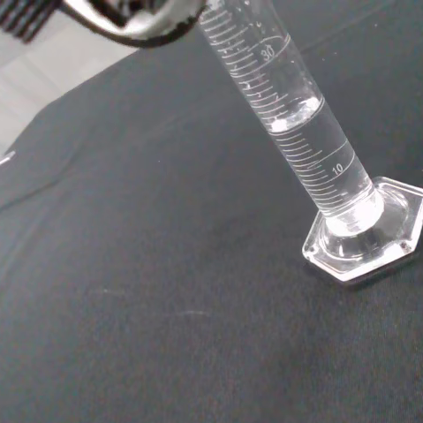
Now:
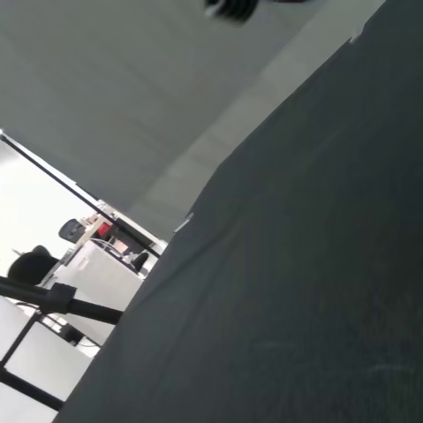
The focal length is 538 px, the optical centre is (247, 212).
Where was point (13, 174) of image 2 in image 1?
out of view
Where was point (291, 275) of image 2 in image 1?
[124, 237]
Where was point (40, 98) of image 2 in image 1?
out of view
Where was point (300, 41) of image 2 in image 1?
out of view
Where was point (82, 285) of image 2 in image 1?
out of view
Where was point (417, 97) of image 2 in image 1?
[237, 108]
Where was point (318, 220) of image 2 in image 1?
[150, 193]
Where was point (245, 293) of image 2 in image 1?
[80, 245]
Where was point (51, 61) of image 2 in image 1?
out of view
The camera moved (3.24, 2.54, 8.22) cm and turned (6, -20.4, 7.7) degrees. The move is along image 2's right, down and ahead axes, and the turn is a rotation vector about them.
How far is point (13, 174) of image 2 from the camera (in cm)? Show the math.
Match in image 1: out of view, so can't triangulate
Depth by eye ≈ 645.2 cm
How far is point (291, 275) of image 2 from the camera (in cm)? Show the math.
Match in image 1: (124, 237)
Lens distortion: small
With the camera's turn undone = (124, 237) rotated by (-6, 20.4, -7.7) degrees = (326, 297)
Disparity in x = 326 - 291 = 35 px
Pixels from centre = 326 - 247 = 79 px
Depth = (focal length × move right - pixels from centre × move ahead) / disparity = (538 × 3.24 - 79 × 8.22) / 35 = (1743.12 - 649.38) / 35 = 1093.74 / 35 = 31.2 cm
